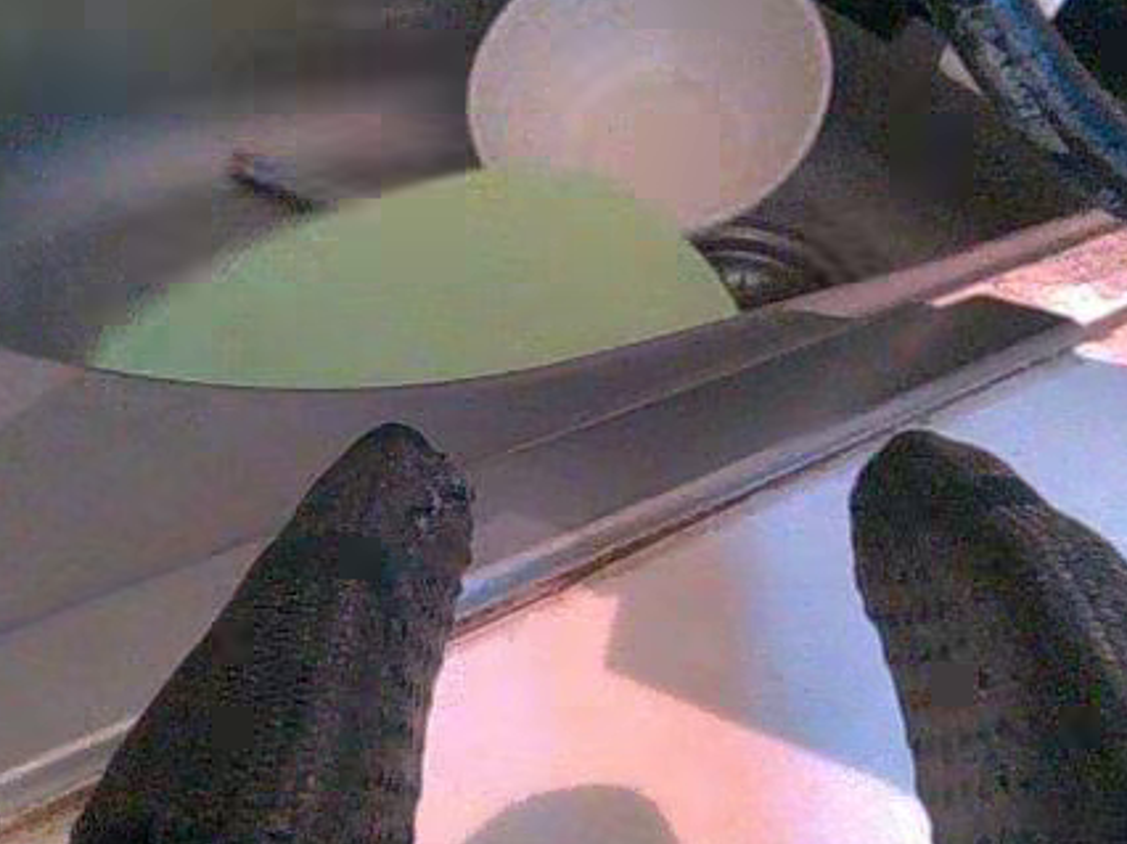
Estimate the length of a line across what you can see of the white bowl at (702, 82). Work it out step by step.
Real size ≈ 15.2 cm
Edges: (501, 15), (820, 121)
Size in pixels = sqrt((820 - 501)^2 + (121 - 15)^2) = 336 px
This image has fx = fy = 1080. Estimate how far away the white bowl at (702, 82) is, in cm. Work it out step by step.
Depth = focal length * real size / size in pixels = 1080 * 15.2 / 336 = 48.9 cm
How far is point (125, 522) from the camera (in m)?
0.135
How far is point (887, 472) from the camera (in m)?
0.097
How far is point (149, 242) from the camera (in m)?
0.435
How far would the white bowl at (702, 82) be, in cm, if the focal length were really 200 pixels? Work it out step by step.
Depth = focal length * real size / size in pixels = 200 * 15.2 / 336 = 9.0 cm
